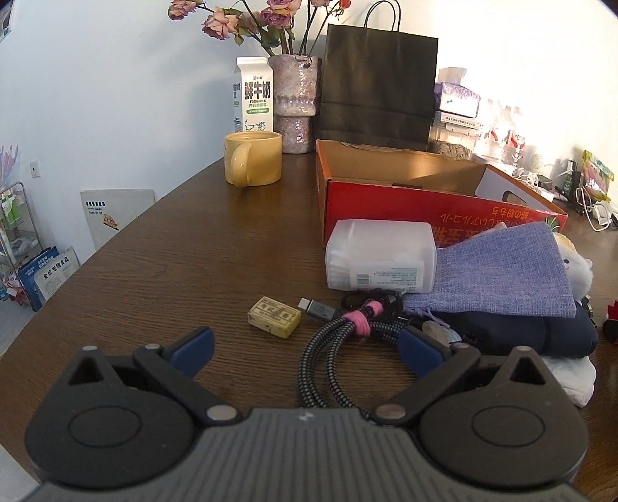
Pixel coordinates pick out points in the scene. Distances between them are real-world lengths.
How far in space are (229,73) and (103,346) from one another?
75.8 cm

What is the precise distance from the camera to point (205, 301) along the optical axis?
219 millimetres

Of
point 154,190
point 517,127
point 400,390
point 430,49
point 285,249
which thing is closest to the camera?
point 400,390

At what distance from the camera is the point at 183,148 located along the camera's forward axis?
0.788m

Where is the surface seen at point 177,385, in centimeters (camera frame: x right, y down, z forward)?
(-3.5, 3.5, 6.7)

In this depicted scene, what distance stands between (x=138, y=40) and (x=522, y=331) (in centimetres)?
110.6

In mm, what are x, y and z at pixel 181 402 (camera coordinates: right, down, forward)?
(-32, 37, 61)

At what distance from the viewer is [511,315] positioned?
0.161 m

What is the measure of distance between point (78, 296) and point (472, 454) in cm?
29.8

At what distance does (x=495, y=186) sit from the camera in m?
0.425

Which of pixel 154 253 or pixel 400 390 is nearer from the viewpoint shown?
pixel 400 390

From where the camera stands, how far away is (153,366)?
0.075 metres

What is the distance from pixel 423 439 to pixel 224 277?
222mm

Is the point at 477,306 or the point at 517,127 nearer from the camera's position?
the point at 477,306

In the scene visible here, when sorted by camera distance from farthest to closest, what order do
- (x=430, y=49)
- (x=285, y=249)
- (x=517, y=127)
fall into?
(x=517, y=127), (x=430, y=49), (x=285, y=249)

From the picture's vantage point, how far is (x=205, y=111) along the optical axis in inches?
28.37

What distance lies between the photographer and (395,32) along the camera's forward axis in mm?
473

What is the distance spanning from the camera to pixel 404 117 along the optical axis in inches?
22.36

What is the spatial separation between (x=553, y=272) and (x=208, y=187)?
46.7 cm

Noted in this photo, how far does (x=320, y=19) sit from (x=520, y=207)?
2.132 feet

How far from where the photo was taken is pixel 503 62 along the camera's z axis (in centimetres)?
51.4

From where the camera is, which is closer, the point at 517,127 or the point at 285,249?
the point at 285,249

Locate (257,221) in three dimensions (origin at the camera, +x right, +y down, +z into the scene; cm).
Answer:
(-6.0, -4.3, 33.9)
